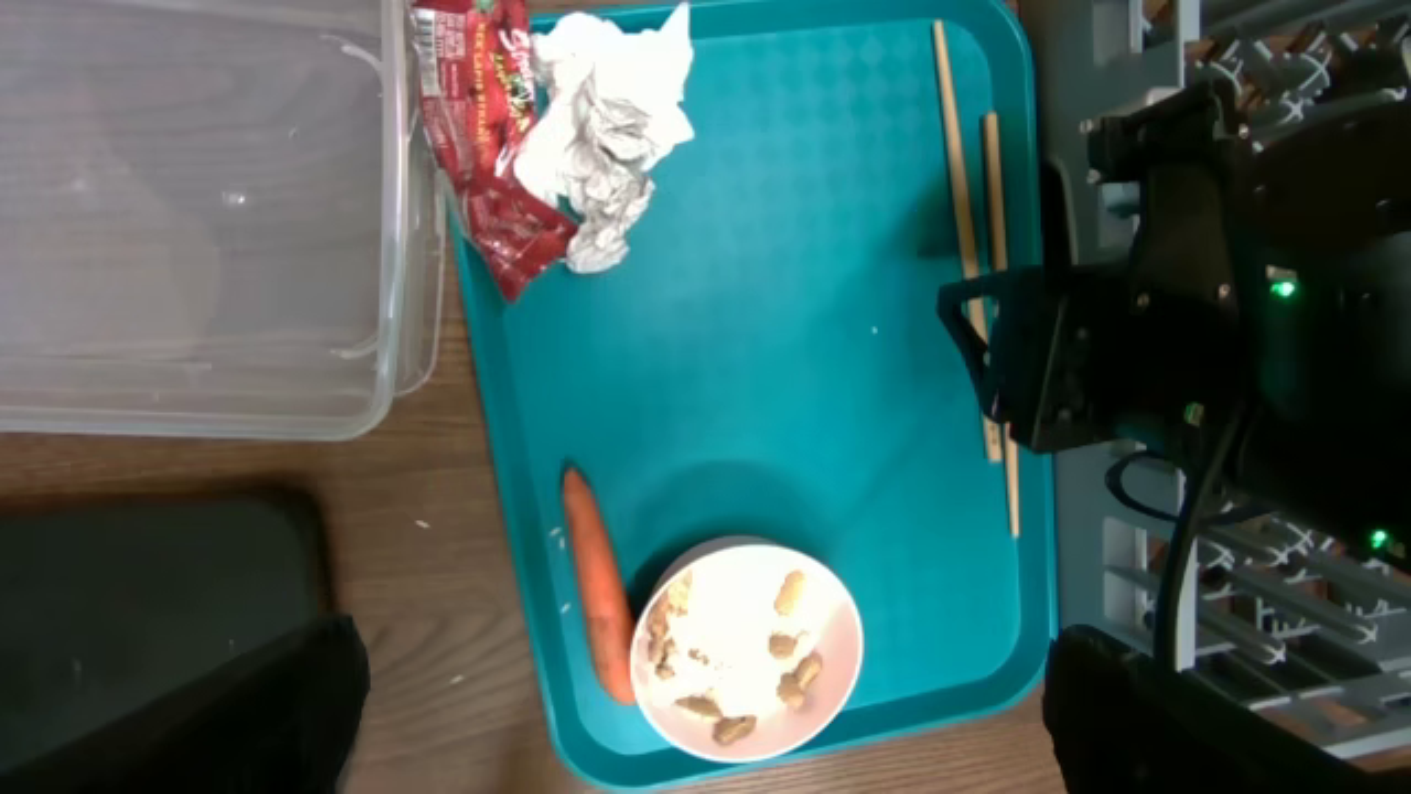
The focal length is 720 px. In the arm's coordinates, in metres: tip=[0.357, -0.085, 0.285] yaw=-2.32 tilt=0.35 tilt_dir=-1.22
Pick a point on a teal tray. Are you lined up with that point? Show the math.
Teal tray: at (737, 373)
Where the gripper would land: (616, 383)
Error right in the picture ≈ 0.064 m
Error up in the picture ≈ 0.005 m
Picture right, in the arm's axes = (cos(yaw), sin(yaw)) = (cos(-2.32), sin(-2.32)) = (-0.681, -0.732)
Picture up, in the arm's axes = (-sin(yaw), cos(yaw)) = (0.732, -0.681)
Move = error right * picture right + error up * picture up = 0.064 * (-0.681, -0.732) + 0.005 * (0.732, -0.681) = (-0.040, -0.050) m
Goal = tip + move = (0.357, -0.085) + (-0.040, -0.050) = (0.317, -0.135) m
Distance to move = sqrt((-0.040)^2 + (-0.050)^2) = 0.064 m
Lined up (within 0.02 m)? 0.064 >= 0.02, so no
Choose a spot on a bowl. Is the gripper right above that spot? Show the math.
Bowl: at (737, 570)
Where the gripper would land: (616, 383)
Error right in the picture ≈ 0.064 m
Error up in the picture ≈ -0.102 m
Picture right, in the arm's axes = (cos(yaw), sin(yaw)) = (cos(-2.32), sin(-2.32)) = (-0.681, -0.732)
Picture up, in the arm's axes = (-sin(yaw), cos(yaw)) = (0.732, -0.681)
Move = error right * picture right + error up * picture up = 0.064 * (-0.681, -0.732) + (-0.102) * (0.732, -0.681) = (-0.118, 0.023) m
Goal = tip + move = (0.357, -0.085) + (-0.118, 0.023) = (0.239, -0.062) m
Distance to move = sqrt((-0.118)^2 + 0.023^2) = 0.120 m
Lined up (within 0.02 m)? 0.120 >= 0.02, so no
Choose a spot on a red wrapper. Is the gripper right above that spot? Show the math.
Red wrapper: at (472, 31)
Where the gripper would land: (616, 383)
Error right in the picture ≈ -0.061 m
Error up in the picture ≈ 0.159 m
Picture right, in the arm's axes = (cos(yaw), sin(yaw)) = (cos(-2.32), sin(-2.32)) = (-0.681, -0.732)
Picture up, in the arm's axes = (-sin(yaw), cos(yaw)) = (0.732, -0.681)
Move = error right * picture right + error up * picture up = -0.061 * (-0.681, -0.732) + 0.159 * (0.732, -0.681) = (0.158, -0.064) m
Goal = tip + move = (0.357, -0.085) + (0.158, -0.064) = (0.515, -0.149) m
Distance to move = sqrt(0.158^2 + (-0.064)^2) = 0.170 m
Lined up (within 0.02 m)? 0.170 >= 0.02, so no
